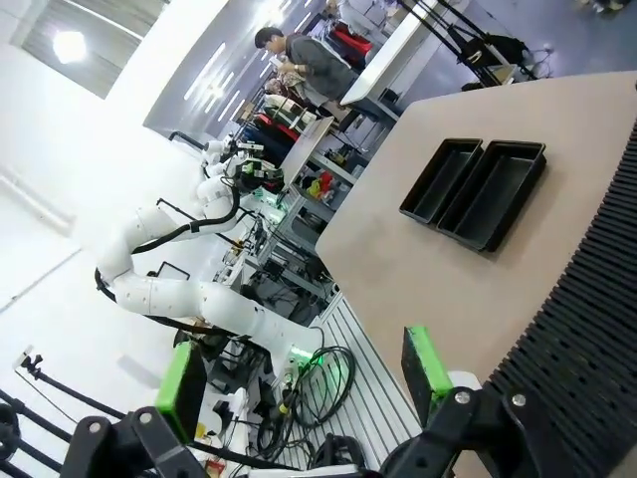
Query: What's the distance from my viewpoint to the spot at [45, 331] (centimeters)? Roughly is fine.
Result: Around 245 centimeters.
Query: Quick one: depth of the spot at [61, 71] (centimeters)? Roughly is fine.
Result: I'd estimate 316 centimeters.
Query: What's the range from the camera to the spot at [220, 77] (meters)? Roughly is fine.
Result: The spot at [220, 77] sits about 5.46 meters away.
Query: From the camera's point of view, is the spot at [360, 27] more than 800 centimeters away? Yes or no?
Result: no
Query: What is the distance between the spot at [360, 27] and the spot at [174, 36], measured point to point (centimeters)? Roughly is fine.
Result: Somewhere around 281 centimeters.
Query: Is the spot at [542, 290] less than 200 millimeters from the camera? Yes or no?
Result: no
